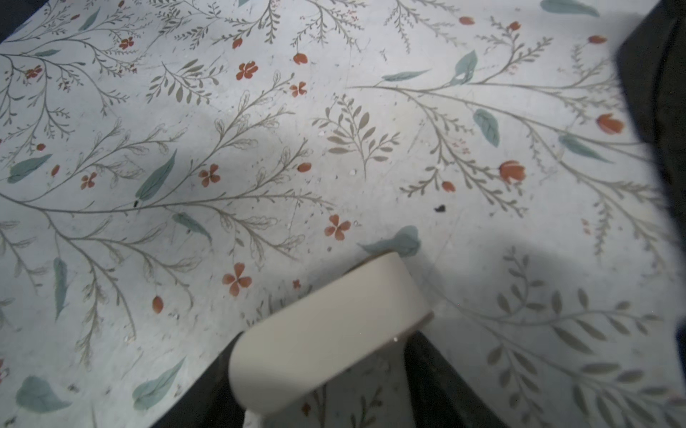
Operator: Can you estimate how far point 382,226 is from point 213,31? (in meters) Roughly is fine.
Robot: approx. 0.20 meters
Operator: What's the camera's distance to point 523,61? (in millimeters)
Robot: approx. 138 millimeters
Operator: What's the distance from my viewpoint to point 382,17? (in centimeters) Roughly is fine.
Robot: approx. 17 centimeters
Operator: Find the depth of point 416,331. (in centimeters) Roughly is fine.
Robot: approx. 9 centimeters
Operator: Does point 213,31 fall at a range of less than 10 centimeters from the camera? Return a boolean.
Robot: false
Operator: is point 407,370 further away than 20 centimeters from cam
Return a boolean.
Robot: false
